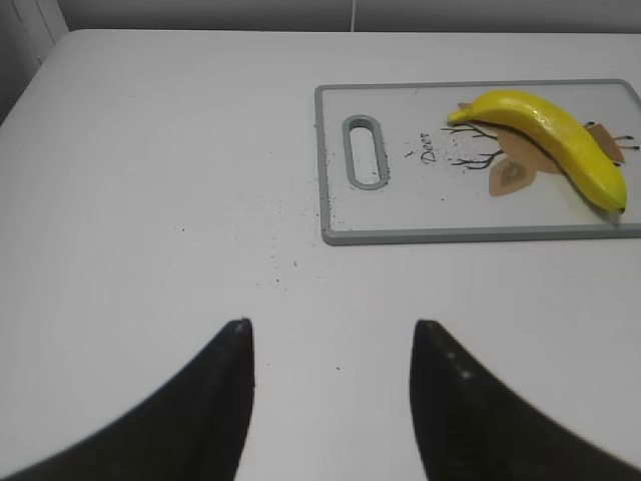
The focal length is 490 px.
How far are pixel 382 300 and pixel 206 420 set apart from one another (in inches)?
12.75

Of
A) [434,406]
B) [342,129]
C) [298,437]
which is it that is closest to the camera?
[434,406]

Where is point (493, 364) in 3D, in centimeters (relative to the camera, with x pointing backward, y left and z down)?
(-36.2, -12.4, 10.2)

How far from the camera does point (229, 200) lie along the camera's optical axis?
1.521 ft

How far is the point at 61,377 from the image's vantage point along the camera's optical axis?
0.351 meters

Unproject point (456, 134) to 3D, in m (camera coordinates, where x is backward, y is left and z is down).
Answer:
(-0.521, -0.140, -0.095)

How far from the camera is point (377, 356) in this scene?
1.196ft

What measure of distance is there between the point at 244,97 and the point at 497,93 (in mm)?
277

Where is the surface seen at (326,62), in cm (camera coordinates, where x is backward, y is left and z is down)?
(-61.5, -0.3, -20.3)

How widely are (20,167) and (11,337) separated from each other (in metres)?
0.194

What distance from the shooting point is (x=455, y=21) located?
69.9 centimetres

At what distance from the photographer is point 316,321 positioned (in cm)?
38.2

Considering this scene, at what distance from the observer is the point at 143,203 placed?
0.459 metres

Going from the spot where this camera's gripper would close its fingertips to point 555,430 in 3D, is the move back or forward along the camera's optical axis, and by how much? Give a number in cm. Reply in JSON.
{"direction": "back", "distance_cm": 4.6}

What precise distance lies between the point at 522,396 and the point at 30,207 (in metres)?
0.442

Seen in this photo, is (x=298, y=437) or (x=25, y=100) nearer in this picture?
(x=298, y=437)

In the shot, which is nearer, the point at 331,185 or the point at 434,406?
the point at 434,406

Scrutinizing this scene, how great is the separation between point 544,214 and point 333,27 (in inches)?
16.36

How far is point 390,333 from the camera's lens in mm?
377

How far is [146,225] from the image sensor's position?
44.2 centimetres

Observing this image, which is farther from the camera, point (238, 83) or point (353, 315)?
point (238, 83)

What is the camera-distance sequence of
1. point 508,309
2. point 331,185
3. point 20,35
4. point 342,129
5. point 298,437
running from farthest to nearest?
point 20,35 → point 342,129 → point 331,185 → point 508,309 → point 298,437

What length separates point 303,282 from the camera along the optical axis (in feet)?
1.333

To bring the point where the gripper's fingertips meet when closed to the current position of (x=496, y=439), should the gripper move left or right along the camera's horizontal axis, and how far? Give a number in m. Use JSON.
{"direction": "right", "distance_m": 0.022}

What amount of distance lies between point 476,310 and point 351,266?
0.106 meters

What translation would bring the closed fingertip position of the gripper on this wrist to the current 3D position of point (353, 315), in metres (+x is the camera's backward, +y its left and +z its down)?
(-0.267, -0.021, 0.039)

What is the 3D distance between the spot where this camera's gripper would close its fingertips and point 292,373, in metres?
0.248
